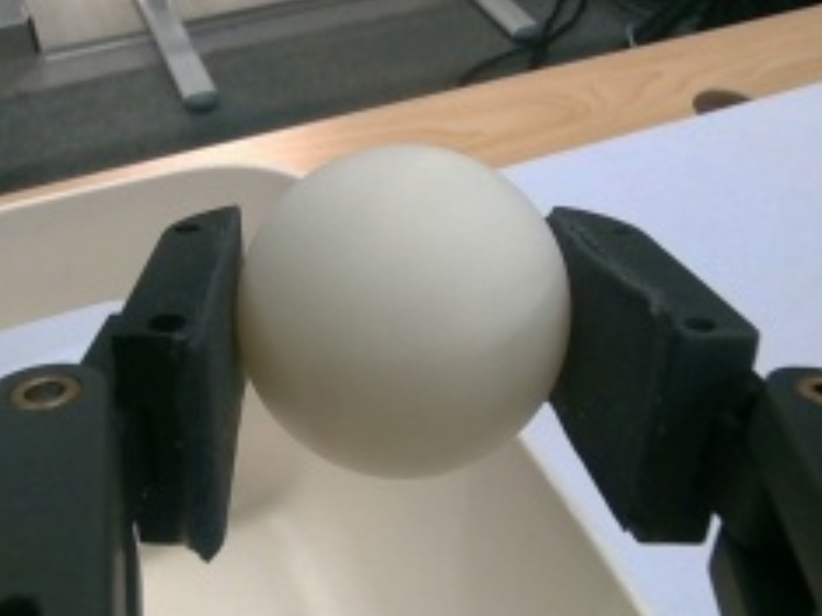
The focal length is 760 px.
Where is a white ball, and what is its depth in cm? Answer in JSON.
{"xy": [404, 306], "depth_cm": 9.4}
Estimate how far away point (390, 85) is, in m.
1.637
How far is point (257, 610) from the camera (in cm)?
25.6
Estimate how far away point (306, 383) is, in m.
0.100
